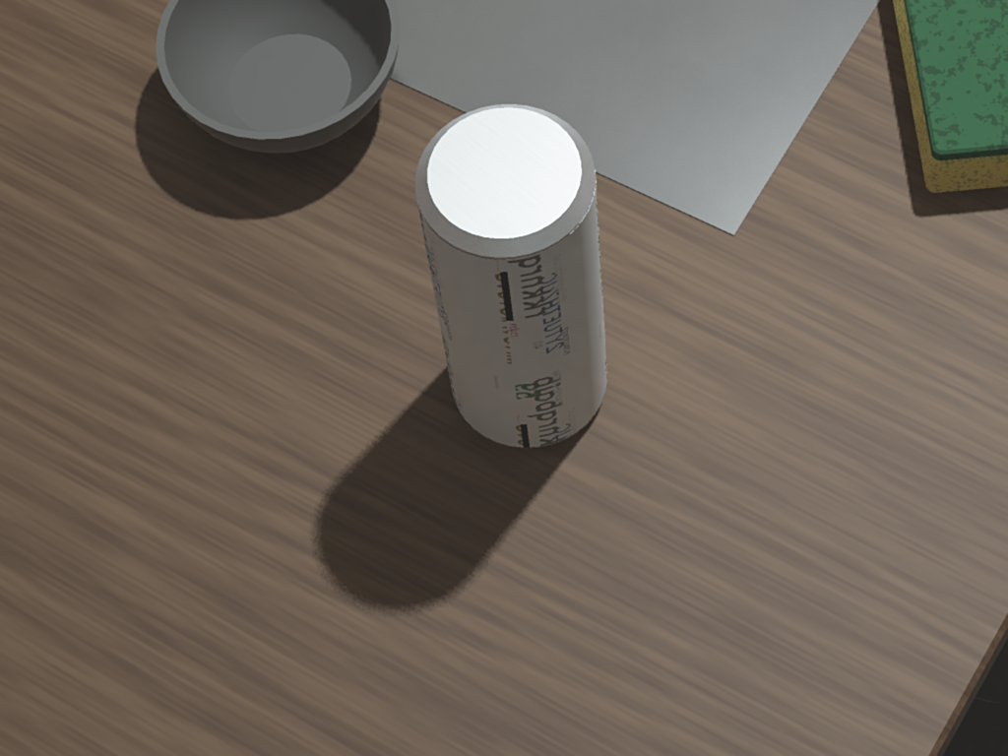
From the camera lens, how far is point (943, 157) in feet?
2.649

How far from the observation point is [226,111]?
0.858 meters

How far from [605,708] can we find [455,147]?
188mm

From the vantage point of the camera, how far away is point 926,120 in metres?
0.815

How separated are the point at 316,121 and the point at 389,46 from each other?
0.043 metres

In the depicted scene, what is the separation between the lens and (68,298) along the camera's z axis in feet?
2.734

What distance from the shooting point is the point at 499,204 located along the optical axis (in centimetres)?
68.2

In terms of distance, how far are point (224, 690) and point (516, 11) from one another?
28.1cm

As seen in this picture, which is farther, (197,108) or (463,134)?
(197,108)

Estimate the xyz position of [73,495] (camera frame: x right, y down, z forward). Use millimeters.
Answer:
(-146, 40, 797)

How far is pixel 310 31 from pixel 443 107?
5.9 centimetres

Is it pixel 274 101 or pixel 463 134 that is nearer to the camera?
pixel 463 134

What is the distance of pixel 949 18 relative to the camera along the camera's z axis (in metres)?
0.831

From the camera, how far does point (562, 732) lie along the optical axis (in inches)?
29.41

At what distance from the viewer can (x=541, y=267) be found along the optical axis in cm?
68.7

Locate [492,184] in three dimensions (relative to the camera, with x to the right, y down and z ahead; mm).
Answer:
(-3, -56, 685)

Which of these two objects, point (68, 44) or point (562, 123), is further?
point (68, 44)
